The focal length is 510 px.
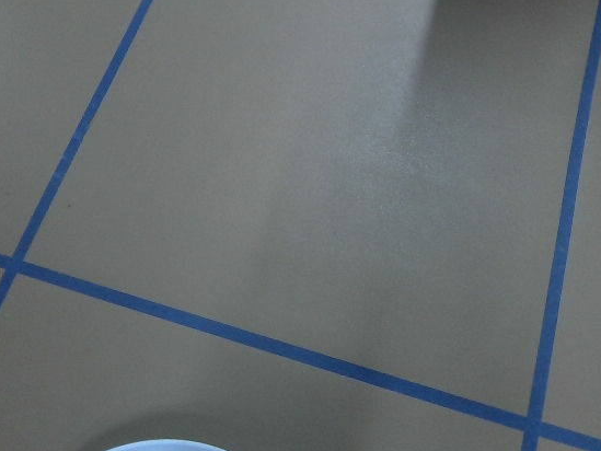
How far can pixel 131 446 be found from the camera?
1.101 ft

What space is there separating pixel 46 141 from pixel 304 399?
0.299 meters

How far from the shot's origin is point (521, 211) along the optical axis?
39.4cm

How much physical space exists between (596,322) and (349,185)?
209 mm

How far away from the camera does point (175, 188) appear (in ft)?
1.356

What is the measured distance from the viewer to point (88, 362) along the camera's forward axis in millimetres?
377

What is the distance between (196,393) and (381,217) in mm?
190

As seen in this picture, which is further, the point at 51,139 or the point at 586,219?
the point at 51,139

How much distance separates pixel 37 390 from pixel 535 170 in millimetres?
415

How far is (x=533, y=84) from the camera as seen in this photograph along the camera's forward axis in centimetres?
42.6

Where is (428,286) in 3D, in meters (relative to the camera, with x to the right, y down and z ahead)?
(0.097, 0.046, 0.382)

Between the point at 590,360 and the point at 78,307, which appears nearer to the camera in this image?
the point at 590,360

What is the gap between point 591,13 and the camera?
44.3cm

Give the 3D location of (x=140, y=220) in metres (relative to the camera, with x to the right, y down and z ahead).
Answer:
(-0.127, -0.004, 0.407)

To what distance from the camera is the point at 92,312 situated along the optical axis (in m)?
0.388

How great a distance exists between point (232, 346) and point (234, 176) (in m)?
0.134

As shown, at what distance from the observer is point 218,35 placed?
17.88 inches

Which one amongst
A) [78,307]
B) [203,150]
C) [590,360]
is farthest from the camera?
[203,150]

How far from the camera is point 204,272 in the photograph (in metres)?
0.393

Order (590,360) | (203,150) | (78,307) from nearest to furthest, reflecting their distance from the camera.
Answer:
(590,360) → (78,307) → (203,150)

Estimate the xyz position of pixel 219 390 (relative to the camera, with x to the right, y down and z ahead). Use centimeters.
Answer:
(-5.8, 11.8, 36.8)

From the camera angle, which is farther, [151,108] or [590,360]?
[151,108]

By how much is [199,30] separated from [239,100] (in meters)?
0.082
